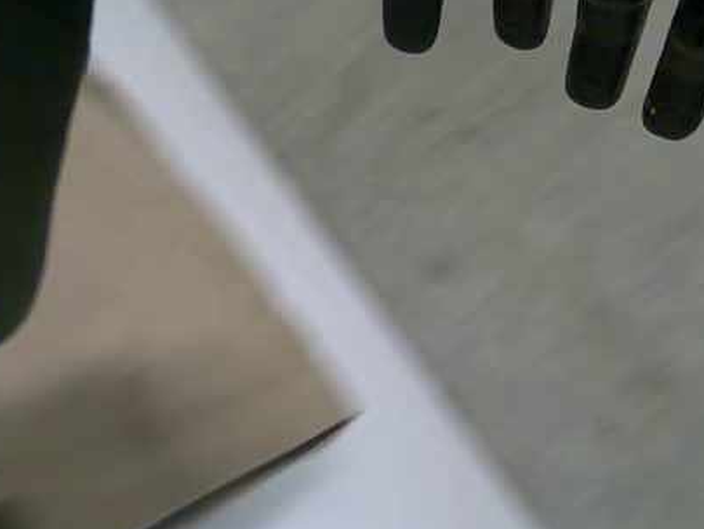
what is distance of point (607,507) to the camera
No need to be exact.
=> Around 58 cm.
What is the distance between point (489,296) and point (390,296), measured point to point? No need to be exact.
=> Straight line: 9 cm.
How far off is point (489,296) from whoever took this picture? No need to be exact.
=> Roughly 61 cm from the viewpoint.
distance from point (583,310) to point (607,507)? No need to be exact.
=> They're about 17 cm apart.
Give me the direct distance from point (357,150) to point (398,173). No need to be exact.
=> Somewhere around 5 cm.
